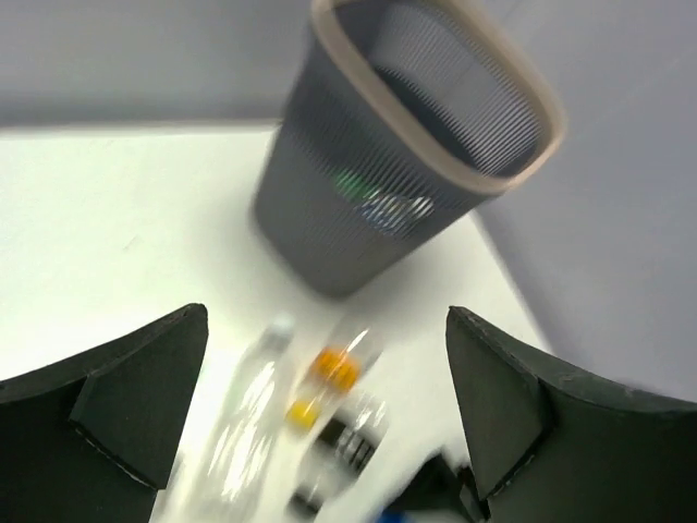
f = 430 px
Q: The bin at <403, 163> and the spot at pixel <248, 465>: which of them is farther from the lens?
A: The spot at pixel <248, 465>
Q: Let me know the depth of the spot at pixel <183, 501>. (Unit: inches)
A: 16.2 in
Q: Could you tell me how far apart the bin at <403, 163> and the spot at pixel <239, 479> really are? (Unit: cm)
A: 35.4 cm
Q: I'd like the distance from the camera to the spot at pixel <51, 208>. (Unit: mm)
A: 476 mm
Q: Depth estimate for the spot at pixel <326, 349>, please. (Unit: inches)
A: 21.4 in
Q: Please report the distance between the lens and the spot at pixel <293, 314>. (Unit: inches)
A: 21.5 in
